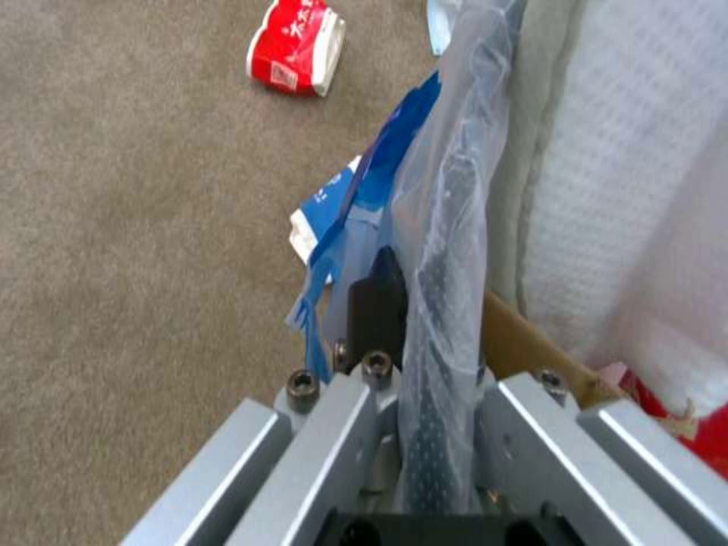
Estimate depth: the surface at 368,296. A rough figure will do.
=> 12 centimetres, roughly.
Estimate depth: the surface at 215,457. A rough figure will do.
=> 7 centimetres, roughly.
Estimate depth: the surface at 68,170. A rough figure will do.
=> 42 centimetres, roughly.
Estimate depth: the surface at 331,76. A rough figure will do.
=> 52 centimetres, roughly.
Estimate depth: the surface at 97,302. A rough figure will do.
=> 38 centimetres, roughly.
Estimate depth: the surface at 252,61. A rough figure will do.
=> 48 centimetres, roughly.
